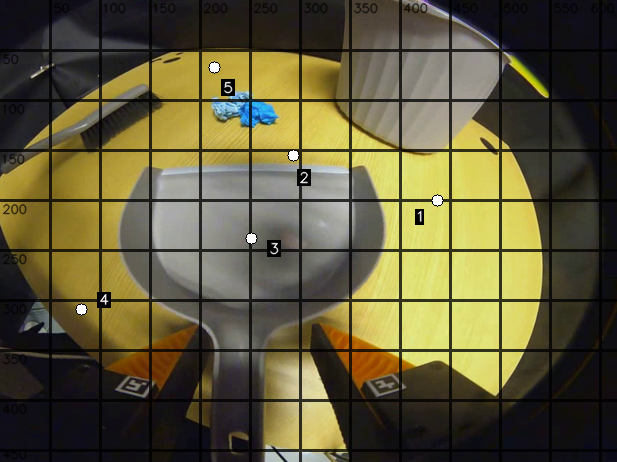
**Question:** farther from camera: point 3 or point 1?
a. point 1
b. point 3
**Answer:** a. point 1

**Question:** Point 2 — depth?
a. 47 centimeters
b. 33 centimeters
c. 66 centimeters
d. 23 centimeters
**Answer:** d. 23 centimeters

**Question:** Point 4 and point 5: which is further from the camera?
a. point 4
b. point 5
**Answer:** b. point 5

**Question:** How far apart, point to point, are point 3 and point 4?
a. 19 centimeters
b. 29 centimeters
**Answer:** a. 19 centimeters

